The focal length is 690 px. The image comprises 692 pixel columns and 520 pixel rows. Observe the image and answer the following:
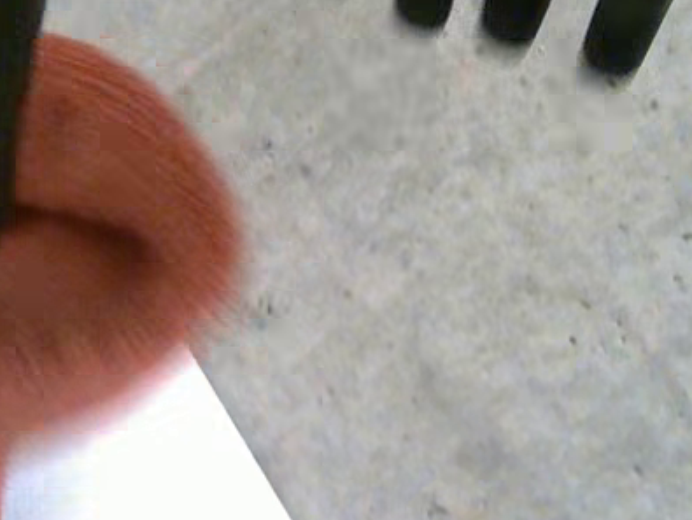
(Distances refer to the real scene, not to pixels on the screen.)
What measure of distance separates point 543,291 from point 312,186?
0.645 feet

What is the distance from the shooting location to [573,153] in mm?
509

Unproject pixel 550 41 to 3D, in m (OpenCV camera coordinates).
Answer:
(0.152, -0.163, 0.511)

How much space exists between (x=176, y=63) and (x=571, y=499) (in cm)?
47.1

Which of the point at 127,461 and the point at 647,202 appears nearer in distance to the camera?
the point at 127,461

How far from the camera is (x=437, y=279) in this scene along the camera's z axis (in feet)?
1.76

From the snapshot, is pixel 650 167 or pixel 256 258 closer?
pixel 650 167

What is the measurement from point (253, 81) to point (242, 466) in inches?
12.34

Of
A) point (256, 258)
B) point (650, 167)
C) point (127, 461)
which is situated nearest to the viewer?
point (127, 461)

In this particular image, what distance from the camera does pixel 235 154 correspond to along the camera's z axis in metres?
0.58

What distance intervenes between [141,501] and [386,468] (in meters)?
0.20

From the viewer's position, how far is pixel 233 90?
57.5 centimetres

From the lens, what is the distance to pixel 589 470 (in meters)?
0.51

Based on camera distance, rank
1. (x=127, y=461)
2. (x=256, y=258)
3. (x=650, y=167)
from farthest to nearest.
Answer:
(x=256, y=258), (x=650, y=167), (x=127, y=461)

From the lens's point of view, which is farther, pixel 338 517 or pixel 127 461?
pixel 338 517

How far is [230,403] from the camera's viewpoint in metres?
0.58

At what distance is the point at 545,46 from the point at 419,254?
18.2 cm

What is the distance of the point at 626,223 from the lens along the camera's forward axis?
19.76 inches

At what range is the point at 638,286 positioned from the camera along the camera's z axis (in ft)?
1.65

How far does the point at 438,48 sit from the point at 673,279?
0.24 metres

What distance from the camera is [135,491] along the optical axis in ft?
1.38

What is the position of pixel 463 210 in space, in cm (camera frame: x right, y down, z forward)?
(8.9, -3.8, 53.0)

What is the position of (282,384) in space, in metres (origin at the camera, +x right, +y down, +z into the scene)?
(-0.052, 0.102, 0.571)
